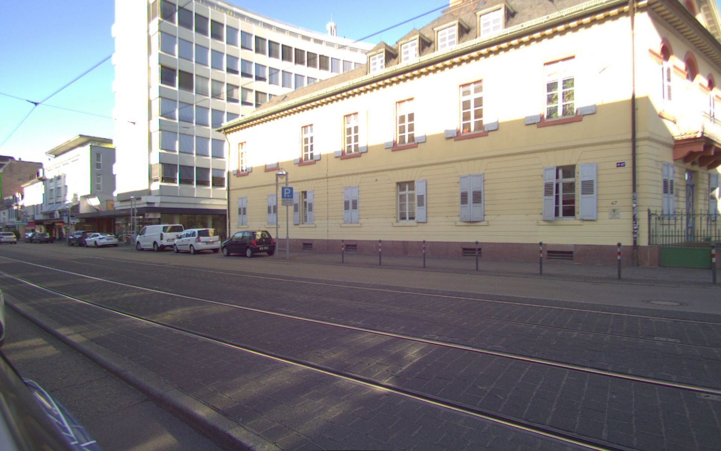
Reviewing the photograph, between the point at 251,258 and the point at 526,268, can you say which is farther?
the point at 251,258

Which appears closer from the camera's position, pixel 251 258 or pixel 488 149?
pixel 488 149

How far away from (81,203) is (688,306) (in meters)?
64.2

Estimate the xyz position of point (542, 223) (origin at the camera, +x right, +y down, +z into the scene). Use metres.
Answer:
(7.37, -0.02, 14.71)

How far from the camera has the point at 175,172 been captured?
127 ft

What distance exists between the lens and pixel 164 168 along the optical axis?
37.7 metres

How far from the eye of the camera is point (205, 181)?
40.9 m

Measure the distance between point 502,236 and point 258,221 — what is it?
55.3 ft

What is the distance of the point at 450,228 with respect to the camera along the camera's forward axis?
1720 centimetres

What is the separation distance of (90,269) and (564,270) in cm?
1723

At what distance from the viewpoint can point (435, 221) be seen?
1768 cm

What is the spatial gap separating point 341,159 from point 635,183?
44.7 ft

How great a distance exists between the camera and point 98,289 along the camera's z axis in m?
9.35

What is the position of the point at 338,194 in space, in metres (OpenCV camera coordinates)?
(-0.91, -1.66, 21.57)

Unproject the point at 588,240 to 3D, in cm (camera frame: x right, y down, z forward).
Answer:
(858, 57, 1377)

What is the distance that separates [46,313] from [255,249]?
13803 millimetres

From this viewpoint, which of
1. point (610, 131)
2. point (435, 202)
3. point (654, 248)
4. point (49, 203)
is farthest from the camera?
point (49, 203)

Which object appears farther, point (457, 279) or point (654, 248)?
point (654, 248)

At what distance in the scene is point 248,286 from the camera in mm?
9660

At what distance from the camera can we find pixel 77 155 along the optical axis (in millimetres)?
53844

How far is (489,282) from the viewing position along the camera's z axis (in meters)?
10.2

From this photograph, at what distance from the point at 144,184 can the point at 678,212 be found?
41.8m

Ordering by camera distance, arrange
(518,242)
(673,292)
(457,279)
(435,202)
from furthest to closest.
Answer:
(435,202) > (518,242) > (457,279) > (673,292)
